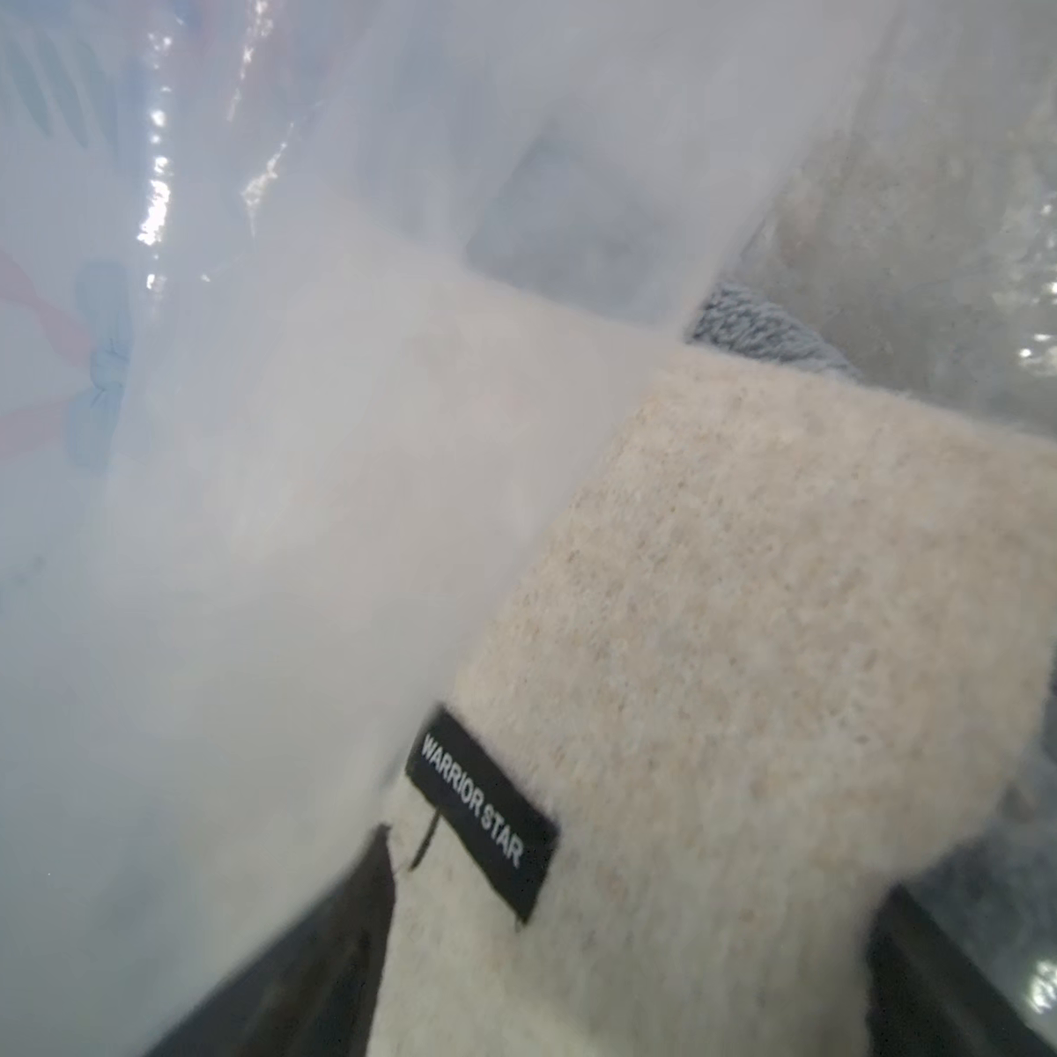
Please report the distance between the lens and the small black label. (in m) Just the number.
0.114

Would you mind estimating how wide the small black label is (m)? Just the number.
0.015

